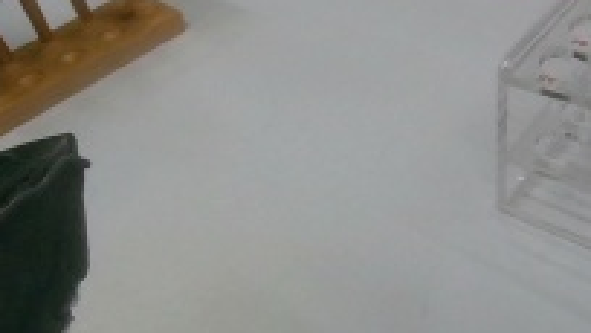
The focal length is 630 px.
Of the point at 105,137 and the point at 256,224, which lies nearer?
the point at 256,224

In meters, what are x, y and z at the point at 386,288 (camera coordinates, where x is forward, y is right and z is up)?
(0.244, 0.035, -0.046)

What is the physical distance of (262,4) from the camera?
435 mm

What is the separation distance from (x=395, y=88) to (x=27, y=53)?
0.820 ft

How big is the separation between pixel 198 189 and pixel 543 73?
0.554 ft

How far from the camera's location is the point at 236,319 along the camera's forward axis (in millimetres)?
248

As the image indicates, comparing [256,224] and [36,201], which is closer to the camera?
[36,201]

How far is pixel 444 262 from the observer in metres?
0.246

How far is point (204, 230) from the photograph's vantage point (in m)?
0.287

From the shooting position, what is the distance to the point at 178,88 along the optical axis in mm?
378

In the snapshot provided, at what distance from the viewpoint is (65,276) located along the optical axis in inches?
3.26

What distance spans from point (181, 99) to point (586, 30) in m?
0.227

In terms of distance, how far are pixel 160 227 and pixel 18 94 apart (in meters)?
0.157

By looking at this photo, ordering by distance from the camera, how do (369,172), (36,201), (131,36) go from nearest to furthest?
(36,201), (369,172), (131,36)

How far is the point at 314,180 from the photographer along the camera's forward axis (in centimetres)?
29.5

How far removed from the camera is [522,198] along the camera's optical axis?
0.259m

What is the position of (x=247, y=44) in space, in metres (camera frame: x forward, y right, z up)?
(0.399, -0.030, 0.078)

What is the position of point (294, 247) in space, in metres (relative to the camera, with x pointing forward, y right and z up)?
(0.268, 0.000, -0.034)

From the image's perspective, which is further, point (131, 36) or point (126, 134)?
point (131, 36)

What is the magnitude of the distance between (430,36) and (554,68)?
0.159 metres

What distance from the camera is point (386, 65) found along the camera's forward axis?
1.154ft

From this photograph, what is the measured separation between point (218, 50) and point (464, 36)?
0.503 feet

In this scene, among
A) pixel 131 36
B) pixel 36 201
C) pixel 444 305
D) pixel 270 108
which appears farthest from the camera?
pixel 131 36
